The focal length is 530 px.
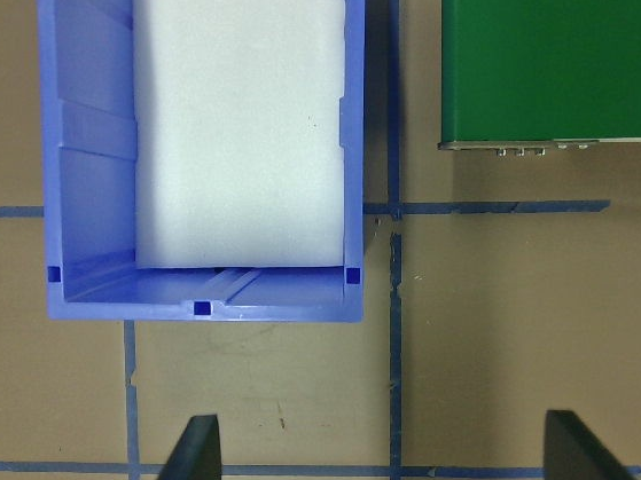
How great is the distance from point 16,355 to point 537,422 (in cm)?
47.4

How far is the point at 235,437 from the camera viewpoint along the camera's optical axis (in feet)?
1.594

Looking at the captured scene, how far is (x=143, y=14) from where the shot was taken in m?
0.433

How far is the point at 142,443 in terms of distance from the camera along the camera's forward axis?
0.494 metres

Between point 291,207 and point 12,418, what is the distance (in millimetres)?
333

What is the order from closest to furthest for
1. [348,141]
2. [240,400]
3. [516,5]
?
[348,141] < [516,5] < [240,400]

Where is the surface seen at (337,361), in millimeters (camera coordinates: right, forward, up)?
(15, 472, -108)

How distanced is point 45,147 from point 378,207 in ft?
0.838

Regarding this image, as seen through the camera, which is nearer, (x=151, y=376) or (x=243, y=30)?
(x=243, y=30)

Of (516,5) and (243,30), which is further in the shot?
(243,30)

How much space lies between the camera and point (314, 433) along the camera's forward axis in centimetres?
47.9

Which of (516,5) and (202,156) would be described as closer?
(516,5)

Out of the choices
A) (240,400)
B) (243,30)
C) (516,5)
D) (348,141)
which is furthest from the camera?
(240,400)

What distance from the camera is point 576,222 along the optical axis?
44.5 centimetres

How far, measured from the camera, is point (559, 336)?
1.489 ft

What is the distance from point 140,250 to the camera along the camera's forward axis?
17.34 inches

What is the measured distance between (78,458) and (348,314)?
0.337m

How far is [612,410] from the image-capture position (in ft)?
1.493

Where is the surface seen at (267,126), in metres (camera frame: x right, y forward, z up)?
(-0.043, 0.433, 0.093)

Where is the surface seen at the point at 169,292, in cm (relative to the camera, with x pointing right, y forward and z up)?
(-10.6, 37.6, -3.7)

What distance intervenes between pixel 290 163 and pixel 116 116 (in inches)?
5.37

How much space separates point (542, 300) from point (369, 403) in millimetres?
176

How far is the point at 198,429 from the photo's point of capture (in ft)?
0.433
